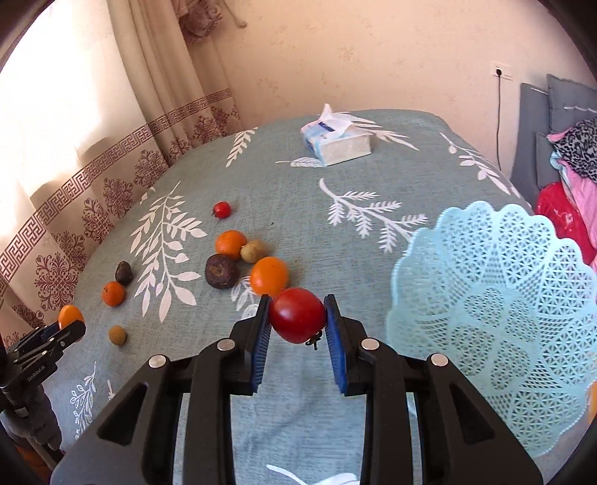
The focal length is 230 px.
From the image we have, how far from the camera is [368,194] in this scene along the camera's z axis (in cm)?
29.7

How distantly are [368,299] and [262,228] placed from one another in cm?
16.8

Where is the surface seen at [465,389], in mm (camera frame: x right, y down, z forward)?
(51, 44, 45)

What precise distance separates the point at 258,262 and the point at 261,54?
1.148m

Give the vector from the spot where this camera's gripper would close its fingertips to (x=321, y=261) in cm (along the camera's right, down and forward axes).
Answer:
(2.5, -1.9, 11.0)

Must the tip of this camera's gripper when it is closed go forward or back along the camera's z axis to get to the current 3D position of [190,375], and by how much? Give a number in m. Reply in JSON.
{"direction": "back", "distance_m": 0.066}

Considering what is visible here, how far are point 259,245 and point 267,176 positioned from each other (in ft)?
0.613

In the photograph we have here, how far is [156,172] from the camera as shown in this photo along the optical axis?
600mm

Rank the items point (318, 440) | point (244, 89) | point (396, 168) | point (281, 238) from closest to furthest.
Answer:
point (318, 440) → point (281, 238) → point (396, 168) → point (244, 89)

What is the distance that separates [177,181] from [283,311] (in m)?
0.538

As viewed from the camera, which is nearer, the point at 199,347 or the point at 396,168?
the point at 199,347

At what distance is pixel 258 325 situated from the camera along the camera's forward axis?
0.089 m

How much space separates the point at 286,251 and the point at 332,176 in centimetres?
15.6

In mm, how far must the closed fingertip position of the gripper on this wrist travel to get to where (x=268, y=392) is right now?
87

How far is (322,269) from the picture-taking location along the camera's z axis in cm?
23.2

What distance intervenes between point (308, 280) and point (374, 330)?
0.083 m

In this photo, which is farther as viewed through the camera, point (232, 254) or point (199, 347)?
point (232, 254)

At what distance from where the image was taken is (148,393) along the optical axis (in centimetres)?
4.7

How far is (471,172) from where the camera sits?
27.0cm

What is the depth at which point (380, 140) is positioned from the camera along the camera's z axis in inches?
15.69

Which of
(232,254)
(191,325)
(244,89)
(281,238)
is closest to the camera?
(191,325)

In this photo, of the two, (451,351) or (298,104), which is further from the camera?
(298,104)

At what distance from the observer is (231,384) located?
6.3 centimetres

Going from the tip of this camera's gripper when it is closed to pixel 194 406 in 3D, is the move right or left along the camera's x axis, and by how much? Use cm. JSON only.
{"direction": "left", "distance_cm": 2.9}

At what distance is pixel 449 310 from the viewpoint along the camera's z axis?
159mm

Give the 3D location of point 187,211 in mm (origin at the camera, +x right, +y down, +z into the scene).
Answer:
(-200, -61, 387)

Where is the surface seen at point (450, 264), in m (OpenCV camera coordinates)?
(0.138, 0.018, 0.170)
